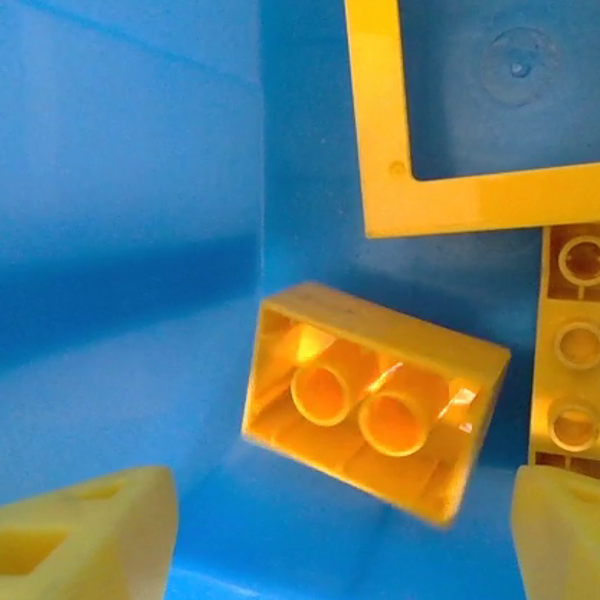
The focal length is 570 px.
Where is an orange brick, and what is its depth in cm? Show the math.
Location: (371, 400)
Edges: (254, 363), (482, 439)
Apparent span = √((482 - 254)² + (439 - 363)²) = 240 px
True span ≈ 5.0 cm
Depth = focal length · true span / apparent span = 570 · 5.0 / 240 = 11.9 cm
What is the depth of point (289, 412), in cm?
12.6
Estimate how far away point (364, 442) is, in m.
0.121
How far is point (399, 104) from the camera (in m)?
0.100
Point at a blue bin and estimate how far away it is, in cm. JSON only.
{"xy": [56, 228], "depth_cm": 8.9}
